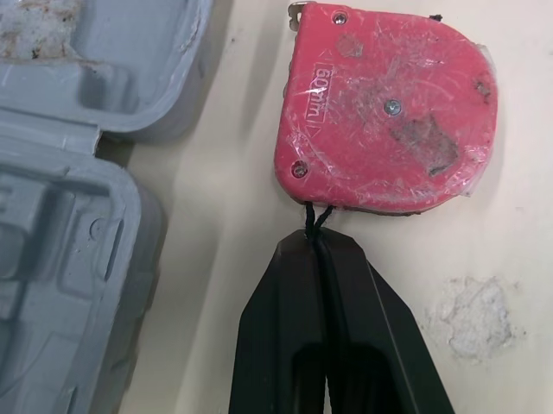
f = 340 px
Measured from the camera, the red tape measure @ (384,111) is 9 cm away.
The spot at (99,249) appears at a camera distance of 9 cm.
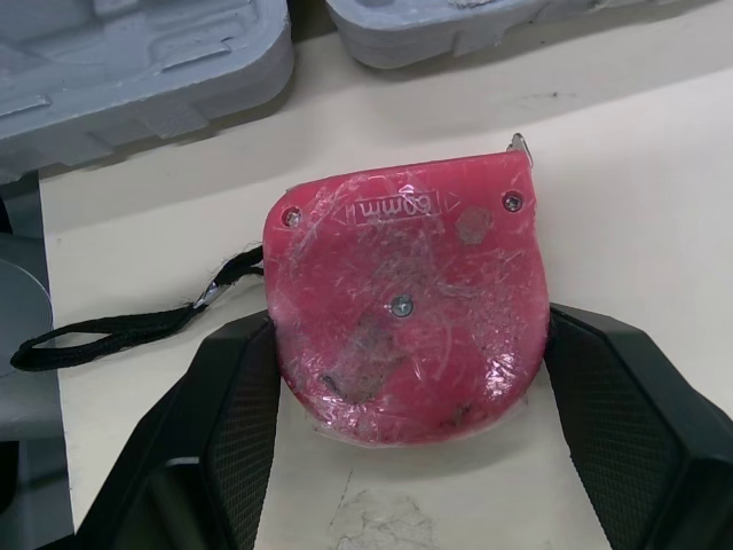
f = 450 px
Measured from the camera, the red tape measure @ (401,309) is 9 cm away.
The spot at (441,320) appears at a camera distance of 9 cm.
